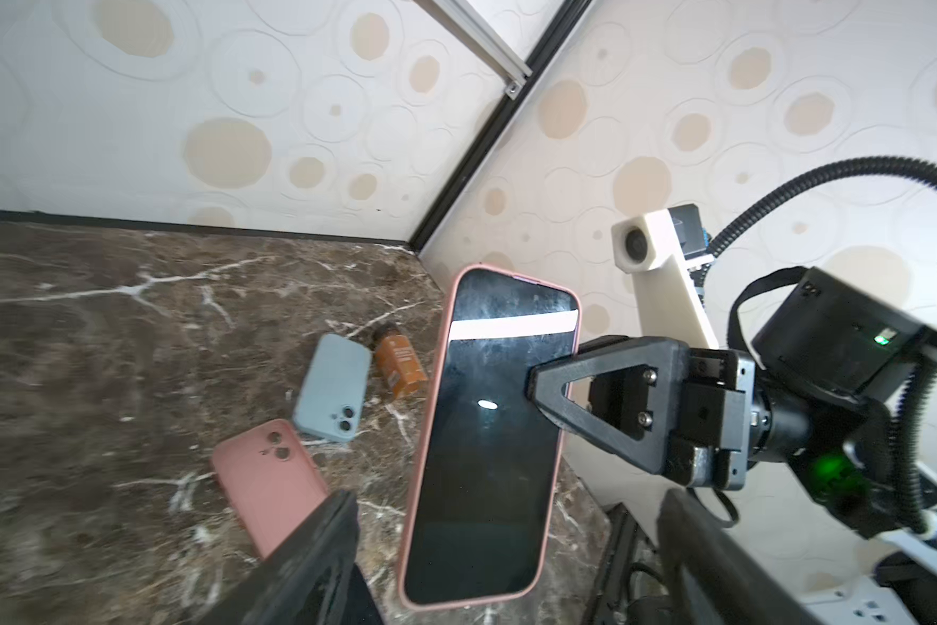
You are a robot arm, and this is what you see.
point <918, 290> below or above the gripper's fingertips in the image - above
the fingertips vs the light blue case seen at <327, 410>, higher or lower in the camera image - lower
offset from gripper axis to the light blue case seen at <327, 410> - 215 mm left; 218 mm down
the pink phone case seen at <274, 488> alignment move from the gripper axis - 229 mm left; 226 mm down
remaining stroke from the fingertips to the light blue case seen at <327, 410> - 281 mm
